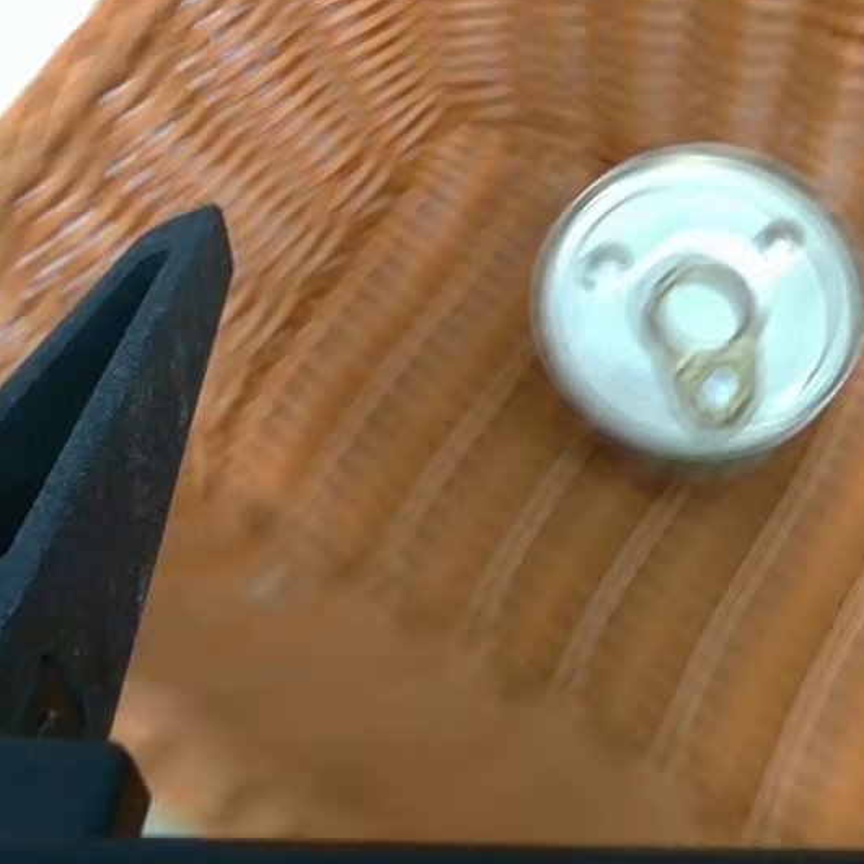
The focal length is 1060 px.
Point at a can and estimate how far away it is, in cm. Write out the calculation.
Location: (705, 299)
Endpoints: (585, 190), (812, 417)
Size in the image = √((812 - 585)² + (417 - 190)²) = 321 px
Physical size ≈ 6.9 cm
Distance = focal length × physical size / size in the image = 1060 × 6.9 / 321 = 22.8 cm
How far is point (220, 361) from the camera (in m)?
0.251
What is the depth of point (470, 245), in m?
0.276
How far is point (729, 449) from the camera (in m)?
0.212
